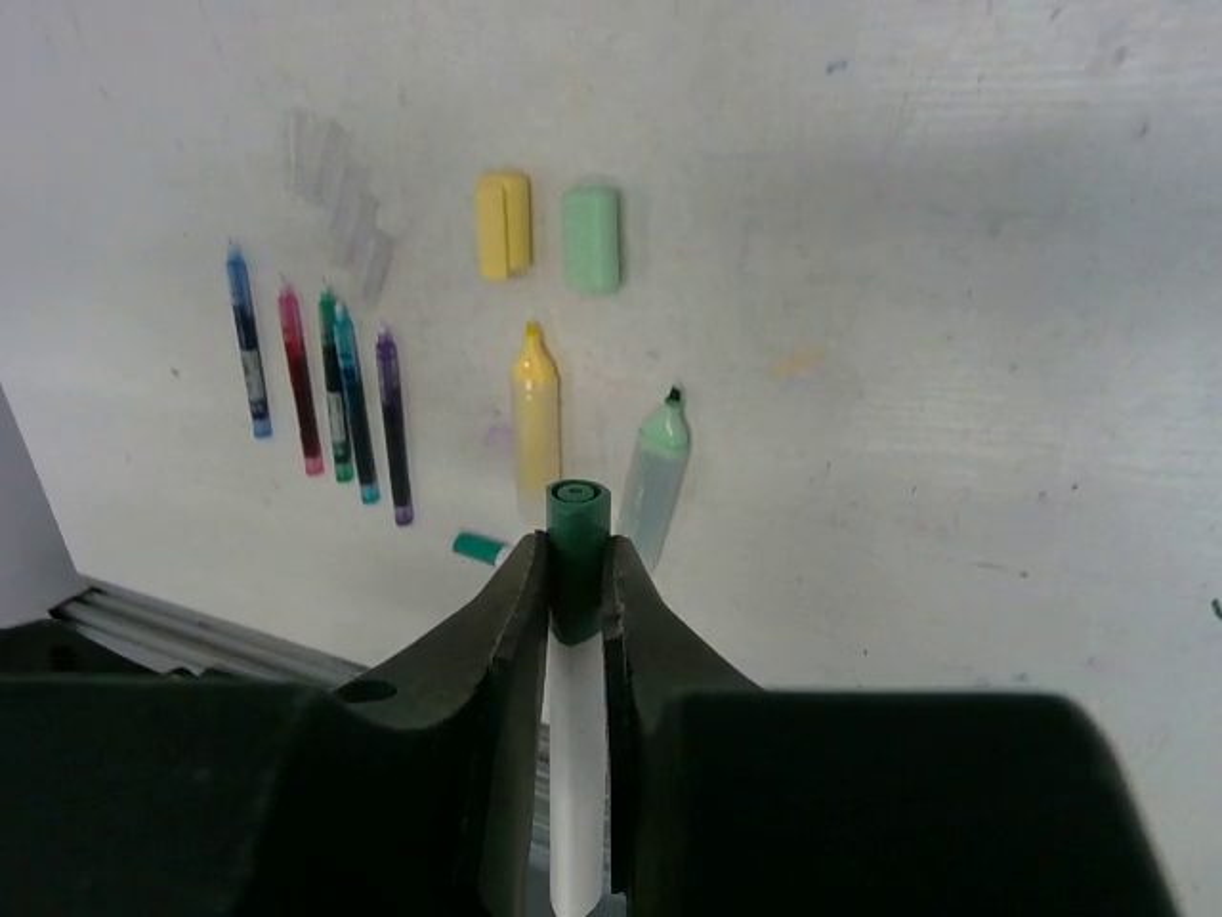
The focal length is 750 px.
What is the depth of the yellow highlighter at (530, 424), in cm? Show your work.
Physical size ≈ 2.3 cm
Edge pixels: (513, 425), (561, 424)
Size in pixels = sqrt((561 - 513)^2 + (425 - 424)^2) = 48 px
Depth = focal length * physical size / size in pixels = 750 * 2.3 / 48 = 35.9 cm
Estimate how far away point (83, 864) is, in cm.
3.0
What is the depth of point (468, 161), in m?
0.34
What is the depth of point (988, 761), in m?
0.03
